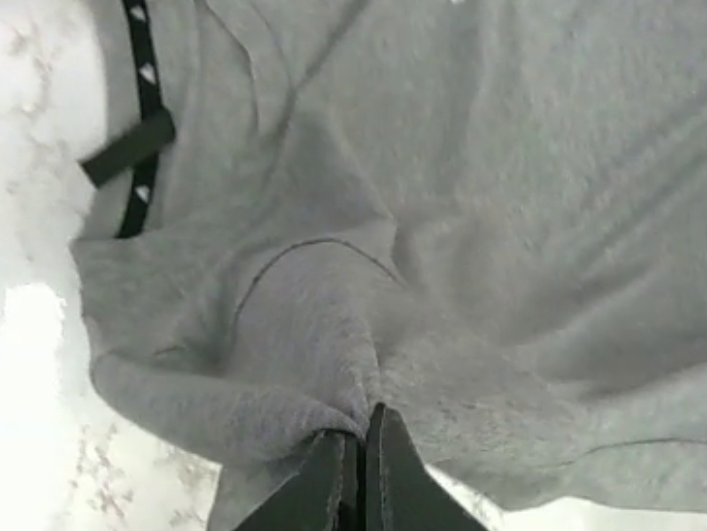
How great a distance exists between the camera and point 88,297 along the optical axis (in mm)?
369

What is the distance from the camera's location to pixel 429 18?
0.435 metres

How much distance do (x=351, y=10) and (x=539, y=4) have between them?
11.5cm

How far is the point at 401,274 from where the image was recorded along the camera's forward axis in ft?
1.342

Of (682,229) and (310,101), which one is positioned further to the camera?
(682,229)

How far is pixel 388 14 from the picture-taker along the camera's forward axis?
429 mm

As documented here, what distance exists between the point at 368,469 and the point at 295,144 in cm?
31.4

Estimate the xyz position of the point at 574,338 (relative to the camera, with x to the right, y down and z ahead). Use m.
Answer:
(0.127, 0.042, 0.432)

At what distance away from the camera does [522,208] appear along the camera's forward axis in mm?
444

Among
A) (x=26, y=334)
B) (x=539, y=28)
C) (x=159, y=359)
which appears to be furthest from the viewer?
(x=539, y=28)

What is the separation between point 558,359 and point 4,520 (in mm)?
304

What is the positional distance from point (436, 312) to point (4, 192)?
22.4 centimetres

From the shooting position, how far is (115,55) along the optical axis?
0.396 m

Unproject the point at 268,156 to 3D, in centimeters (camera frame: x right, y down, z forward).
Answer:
(-4.5, -5.7, 40.7)

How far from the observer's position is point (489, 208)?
1.435 feet

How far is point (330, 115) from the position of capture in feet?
1.353

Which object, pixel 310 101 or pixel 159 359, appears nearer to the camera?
pixel 159 359

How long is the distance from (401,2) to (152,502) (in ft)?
0.986

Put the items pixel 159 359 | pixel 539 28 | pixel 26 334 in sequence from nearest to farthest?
pixel 159 359 → pixel 26 334 → pixel 539 28

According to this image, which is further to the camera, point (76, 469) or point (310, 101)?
point (310, 101)

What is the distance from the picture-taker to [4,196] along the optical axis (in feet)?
1.237

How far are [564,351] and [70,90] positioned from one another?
11.73 inches

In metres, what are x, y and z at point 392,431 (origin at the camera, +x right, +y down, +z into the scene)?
(0.007, 0.028, 0.126)
